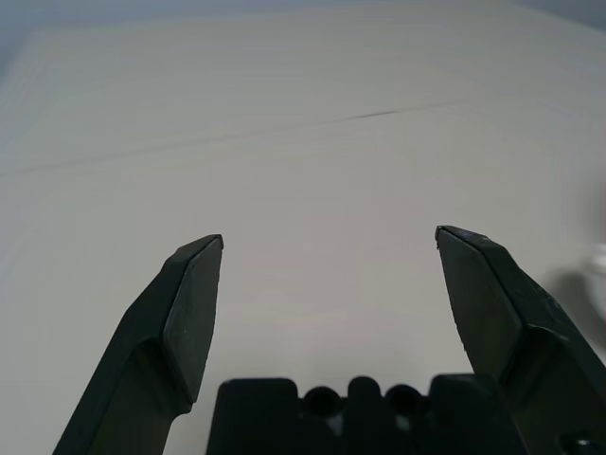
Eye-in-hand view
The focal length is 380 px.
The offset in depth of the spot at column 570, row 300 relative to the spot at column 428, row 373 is 4.1 cm.
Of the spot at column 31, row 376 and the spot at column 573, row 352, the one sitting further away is the spot at column 31, row 376.
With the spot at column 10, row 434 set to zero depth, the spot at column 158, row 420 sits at -12.5 cm.
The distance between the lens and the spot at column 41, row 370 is 23.8 cm.
